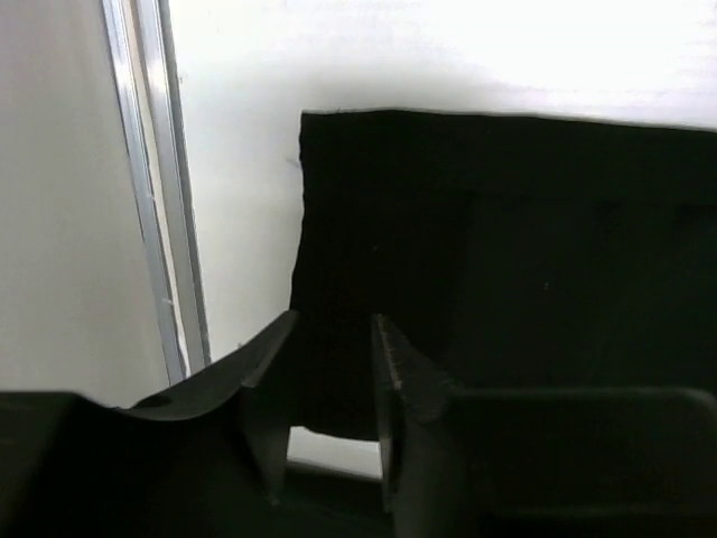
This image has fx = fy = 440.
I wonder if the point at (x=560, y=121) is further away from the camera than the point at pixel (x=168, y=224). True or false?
false
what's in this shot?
A dark gripper over a black, fabric-like item lying on a white surface, with a shiny metallic strip running along the left side.
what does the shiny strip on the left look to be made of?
Metal, probably aluminium
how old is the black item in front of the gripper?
Can't tell its age from the photo.
